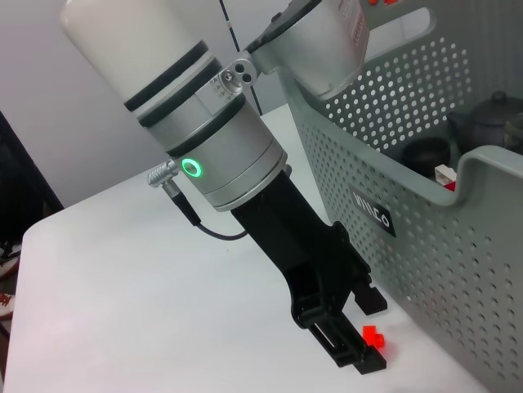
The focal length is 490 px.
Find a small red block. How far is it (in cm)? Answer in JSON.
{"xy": [373, 336], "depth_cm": 36.4}
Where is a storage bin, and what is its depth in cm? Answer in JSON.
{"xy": [426, 246], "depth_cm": 28.4}
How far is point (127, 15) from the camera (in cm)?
23.8
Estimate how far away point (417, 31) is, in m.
0.840
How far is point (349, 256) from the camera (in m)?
0.330
